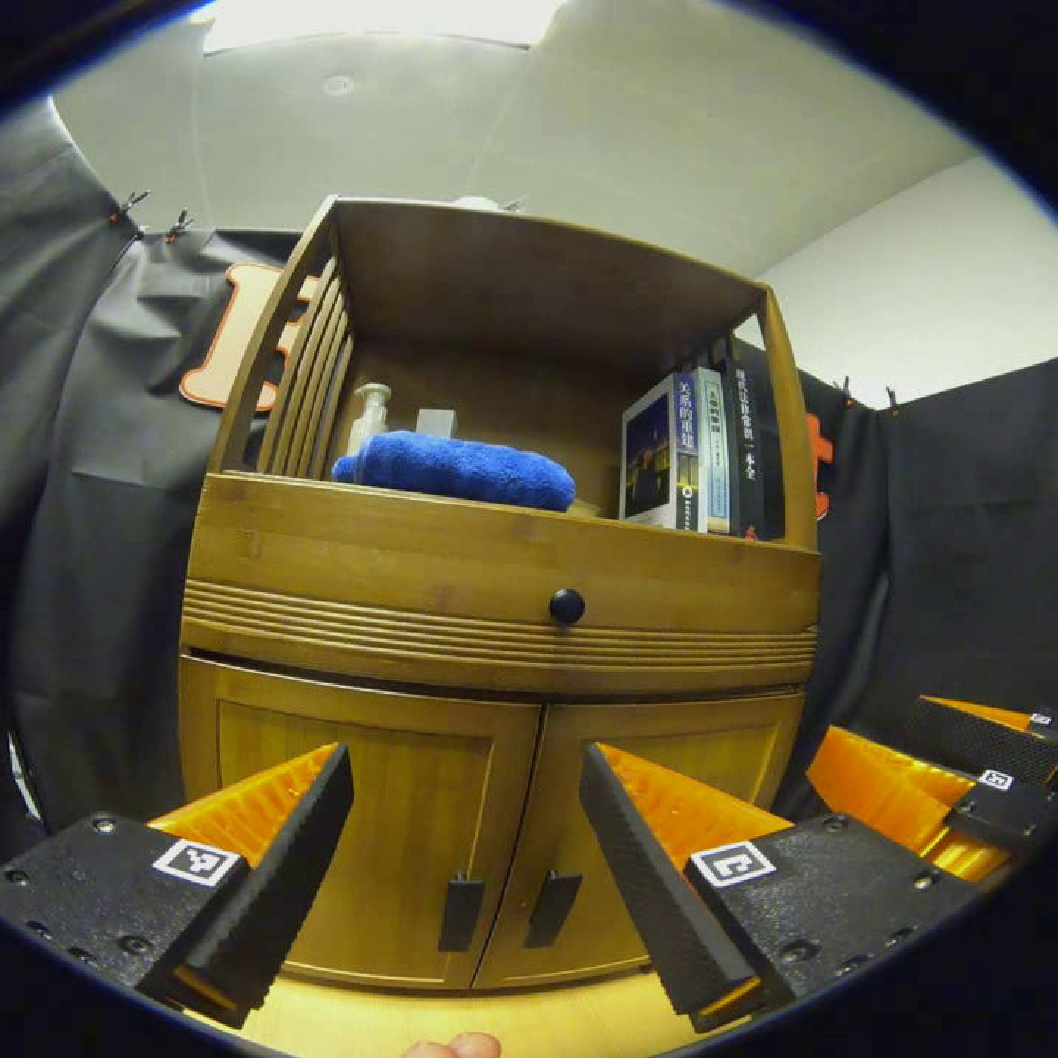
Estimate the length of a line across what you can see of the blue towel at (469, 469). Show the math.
Actual span ≈ 17.2 cm
Opposite edges: (357, 454), (574, 484)
Apparent span = √((574 - 357)² + (484 - 454)²) = 219 px
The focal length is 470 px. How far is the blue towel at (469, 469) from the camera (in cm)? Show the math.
Distance from the camera = focal length × actual span / apparent span = 470 × 17.2 / 219 = 36.9 cm
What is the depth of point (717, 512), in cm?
46.7
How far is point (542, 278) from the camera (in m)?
0.541
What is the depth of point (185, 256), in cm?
64.3
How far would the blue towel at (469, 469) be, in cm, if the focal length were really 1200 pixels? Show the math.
Distance from the camera = focal length × actual span / apparent span = 1200 × 17.2 / 219 = 94.2 cm
